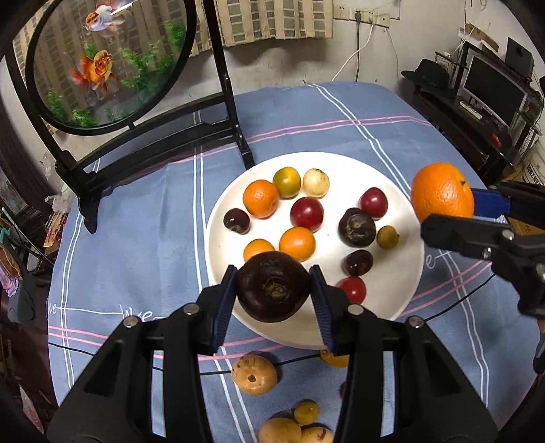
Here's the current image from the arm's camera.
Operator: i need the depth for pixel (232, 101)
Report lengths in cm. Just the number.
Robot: 29.5
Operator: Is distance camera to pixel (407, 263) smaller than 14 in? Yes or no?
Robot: Yes
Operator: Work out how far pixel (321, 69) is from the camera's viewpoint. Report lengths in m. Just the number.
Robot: 0.837
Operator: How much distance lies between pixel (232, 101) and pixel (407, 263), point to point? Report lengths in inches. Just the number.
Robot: 13.3
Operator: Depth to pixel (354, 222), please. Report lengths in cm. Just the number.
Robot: 22.6
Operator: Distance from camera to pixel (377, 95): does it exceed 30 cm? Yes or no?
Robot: Yes
